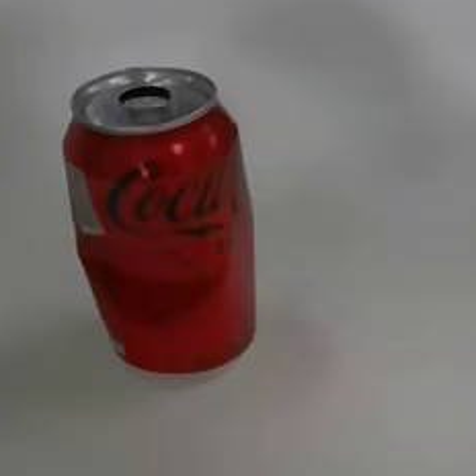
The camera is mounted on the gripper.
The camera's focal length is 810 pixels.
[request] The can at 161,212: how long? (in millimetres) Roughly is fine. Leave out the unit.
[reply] 127
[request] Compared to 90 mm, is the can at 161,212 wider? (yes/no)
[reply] no
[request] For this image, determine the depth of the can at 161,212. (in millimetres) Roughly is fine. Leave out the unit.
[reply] 295
